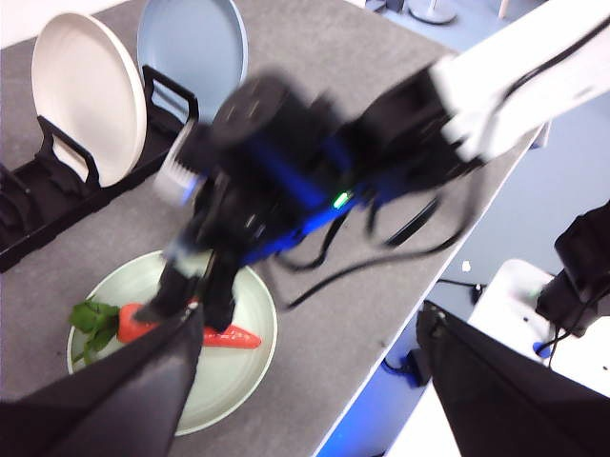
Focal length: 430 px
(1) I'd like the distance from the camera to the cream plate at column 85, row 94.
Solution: 53.5 cm.
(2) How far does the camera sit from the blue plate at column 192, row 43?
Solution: 60.0 cm.
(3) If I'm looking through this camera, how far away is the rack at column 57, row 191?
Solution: 54.0 cm.
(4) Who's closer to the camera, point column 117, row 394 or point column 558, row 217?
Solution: Point column 117, row 394.
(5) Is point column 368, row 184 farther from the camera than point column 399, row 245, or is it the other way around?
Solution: Point column 399, row 245.
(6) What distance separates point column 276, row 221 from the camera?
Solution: 27.6 cm.
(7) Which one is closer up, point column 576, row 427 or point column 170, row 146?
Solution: Point column 576, row 427.
